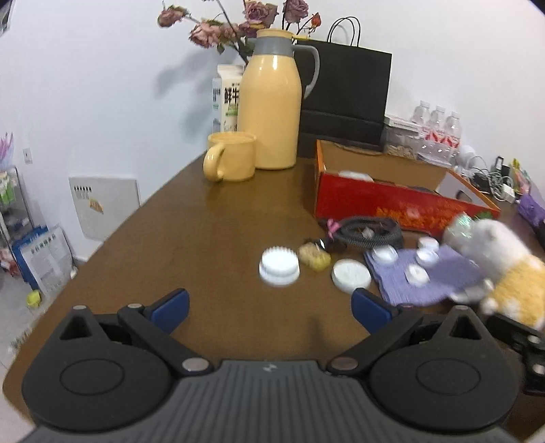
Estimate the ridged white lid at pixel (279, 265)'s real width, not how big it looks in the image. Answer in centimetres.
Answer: 4.0 centimetres
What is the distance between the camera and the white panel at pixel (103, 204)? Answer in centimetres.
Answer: 94.4 centimetres
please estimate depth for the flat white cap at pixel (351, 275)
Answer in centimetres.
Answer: 24.8 centimetres
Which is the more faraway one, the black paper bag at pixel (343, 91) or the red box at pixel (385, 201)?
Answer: The black paper bag
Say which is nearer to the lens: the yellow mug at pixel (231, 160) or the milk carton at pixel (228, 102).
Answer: The yellow mug
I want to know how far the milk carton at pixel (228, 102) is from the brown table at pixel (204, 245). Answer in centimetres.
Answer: 40.8 centimetres
